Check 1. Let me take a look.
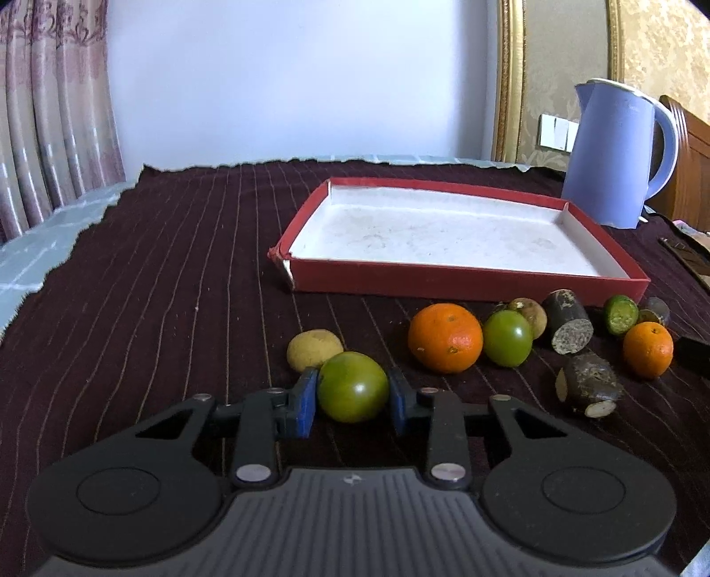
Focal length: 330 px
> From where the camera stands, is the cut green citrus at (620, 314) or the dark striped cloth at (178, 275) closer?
The cut green citrus, I think.
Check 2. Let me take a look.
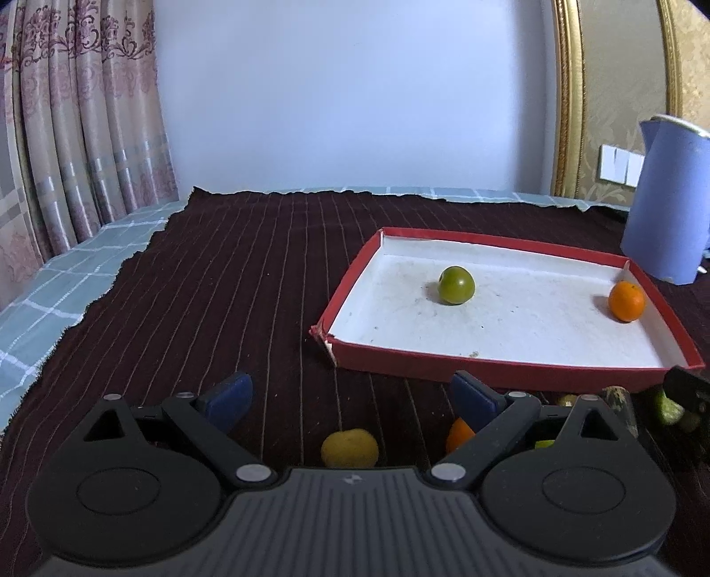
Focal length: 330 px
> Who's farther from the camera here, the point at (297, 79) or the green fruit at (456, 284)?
The point at (297, 79) is further away.
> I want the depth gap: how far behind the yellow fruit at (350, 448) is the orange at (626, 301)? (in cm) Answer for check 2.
It's 7.8 cm farther away.
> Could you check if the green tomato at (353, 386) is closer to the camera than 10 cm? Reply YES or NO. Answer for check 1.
NO
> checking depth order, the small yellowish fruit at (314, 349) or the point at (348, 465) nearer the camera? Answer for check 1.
I'd say the point at (348, 465).
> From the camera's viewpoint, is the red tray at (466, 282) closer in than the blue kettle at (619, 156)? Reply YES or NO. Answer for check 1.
YES
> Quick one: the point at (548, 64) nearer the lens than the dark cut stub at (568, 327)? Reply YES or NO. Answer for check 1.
NO
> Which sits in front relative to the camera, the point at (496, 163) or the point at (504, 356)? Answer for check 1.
The point at (504, 356), by the look of it.
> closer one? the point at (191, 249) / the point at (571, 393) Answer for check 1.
The point at (571, 393) is closer to the camera.
